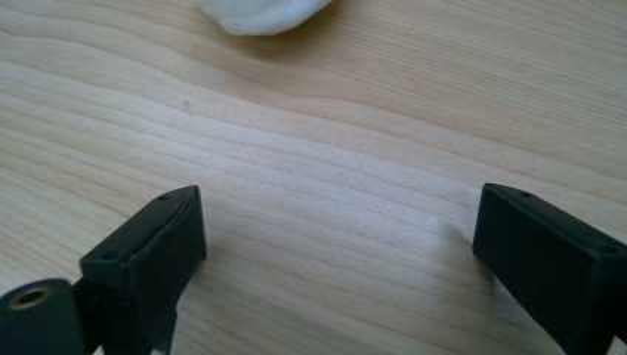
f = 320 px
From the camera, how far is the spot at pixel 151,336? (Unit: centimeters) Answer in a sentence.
The spot at pixel 151,336 lies at roughly 6.1 centimeters from the camera.

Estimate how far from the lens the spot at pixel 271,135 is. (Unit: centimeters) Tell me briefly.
The depth of the spot at pixel 271,135 is 12.2 centimeters.

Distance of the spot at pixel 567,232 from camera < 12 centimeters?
Yes.

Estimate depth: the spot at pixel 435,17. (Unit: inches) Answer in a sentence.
The range from the camera to the spot at pixel 435,17 is 6.1 inches.

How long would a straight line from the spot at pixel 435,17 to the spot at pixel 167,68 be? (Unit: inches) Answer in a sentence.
The Euclidean distance from the spot at pixel 435,17 to the spot at pixel 167,68 measures 5.0 inches.

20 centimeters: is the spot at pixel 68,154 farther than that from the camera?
No.

